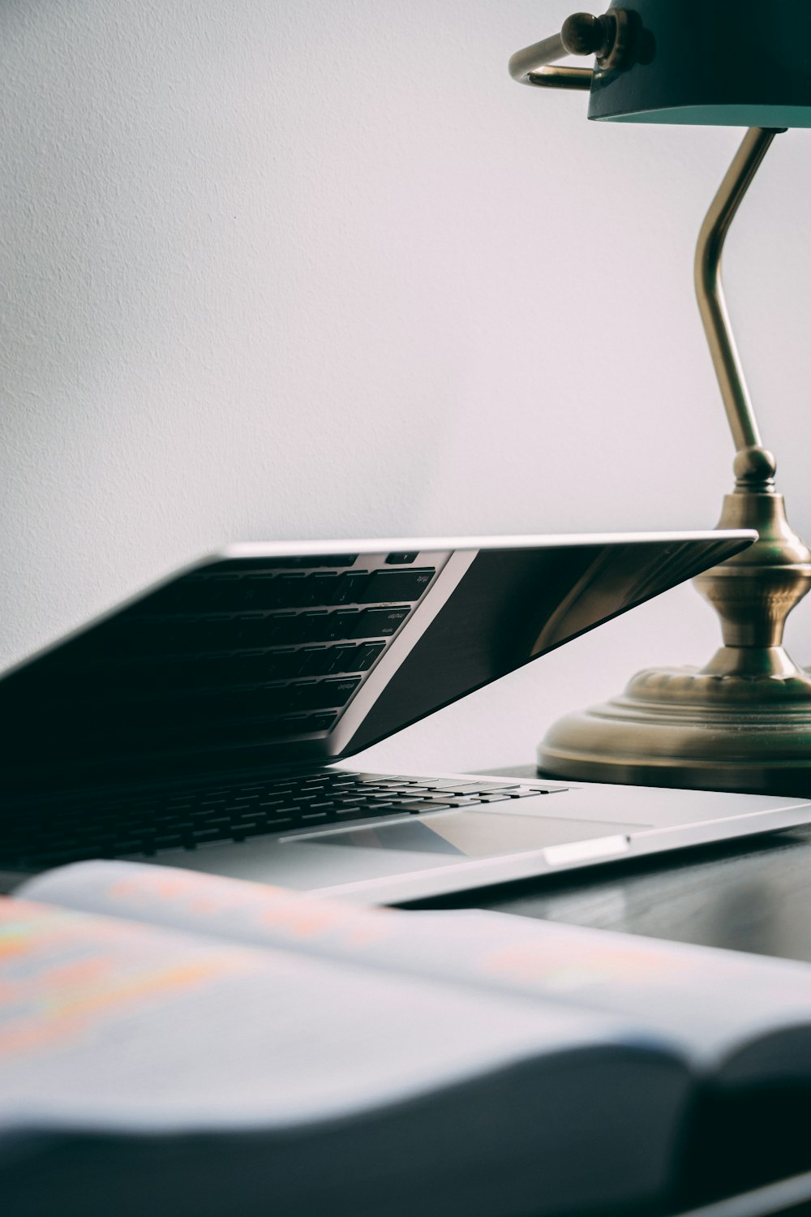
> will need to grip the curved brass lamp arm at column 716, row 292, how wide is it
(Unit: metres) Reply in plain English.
Around 0.011m, I'd say.
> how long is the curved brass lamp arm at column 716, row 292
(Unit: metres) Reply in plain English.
I'd put the curved brass lamp arm at column 716, row 292 at 0.149m.
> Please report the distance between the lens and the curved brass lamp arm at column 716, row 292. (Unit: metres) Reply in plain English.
0.950m or so.
